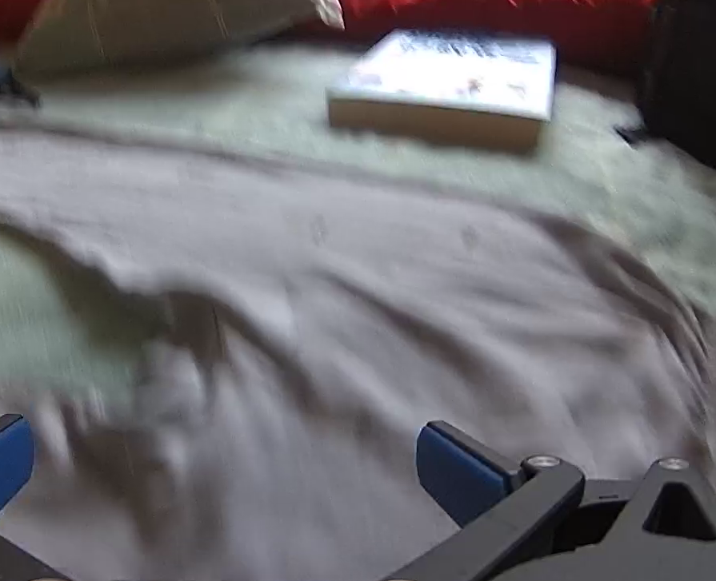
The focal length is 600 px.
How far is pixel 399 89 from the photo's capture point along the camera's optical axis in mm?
489

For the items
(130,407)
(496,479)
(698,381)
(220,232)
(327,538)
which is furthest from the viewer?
(220,232)

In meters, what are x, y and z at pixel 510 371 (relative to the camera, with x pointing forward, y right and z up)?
(0.250, 0.067, -0.034)

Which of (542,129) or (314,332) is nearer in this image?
(314,332)

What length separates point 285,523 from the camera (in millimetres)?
182

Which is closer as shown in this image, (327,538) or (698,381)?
(327,538)

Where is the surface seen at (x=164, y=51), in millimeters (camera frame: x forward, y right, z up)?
(621, -213, 277)

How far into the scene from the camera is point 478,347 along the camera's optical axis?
261 mm

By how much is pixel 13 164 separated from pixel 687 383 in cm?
49.5

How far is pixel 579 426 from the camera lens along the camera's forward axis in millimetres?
228

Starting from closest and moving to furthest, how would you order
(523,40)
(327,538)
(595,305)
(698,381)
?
(327,538), (698,381), (595,305), (523,40)

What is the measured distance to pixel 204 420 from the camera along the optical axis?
0.676 ft

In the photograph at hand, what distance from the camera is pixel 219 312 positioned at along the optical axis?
250mm

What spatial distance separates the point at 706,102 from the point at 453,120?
252 millimetres

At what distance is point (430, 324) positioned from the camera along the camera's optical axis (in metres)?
0.27

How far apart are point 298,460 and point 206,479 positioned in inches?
1.34

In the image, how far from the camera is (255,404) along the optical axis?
215 mm

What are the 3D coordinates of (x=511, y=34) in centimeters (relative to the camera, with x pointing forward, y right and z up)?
(64.1, 19.2, 29.4)

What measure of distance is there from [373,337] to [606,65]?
1.804 feet

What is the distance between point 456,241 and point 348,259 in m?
0.06

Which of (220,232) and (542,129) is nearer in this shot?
(220,232)

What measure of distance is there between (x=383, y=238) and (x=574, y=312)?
114mm

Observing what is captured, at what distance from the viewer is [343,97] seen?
481 mm
